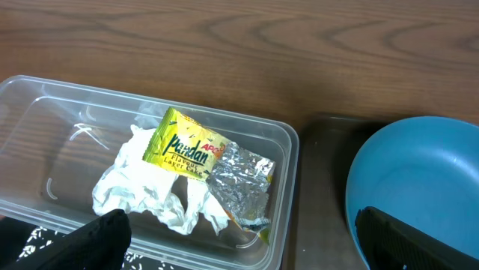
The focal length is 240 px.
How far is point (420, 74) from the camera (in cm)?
34.5
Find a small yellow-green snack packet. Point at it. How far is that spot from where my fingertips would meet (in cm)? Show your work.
Where the fingertips would meet: pixel (239, 221), depth ≈ 9.5 cm
Small yellow-green snack packet: pixel (185, 149), depth ≈ 24.1 cm
Ahead = object depth − fingertip depth = 24.1 − 9.5 = 14.6 cm
Right of the fingertips ≈ -5.5 cm
Down from the fingertips ≈ -2.0 cm
Total distance = √(ahead² + right² + down²) = √(14.6² + (-5.5)² + (-2.0)²) = 15.7 cm
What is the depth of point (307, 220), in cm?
27.6
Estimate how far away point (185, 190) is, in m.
0.292
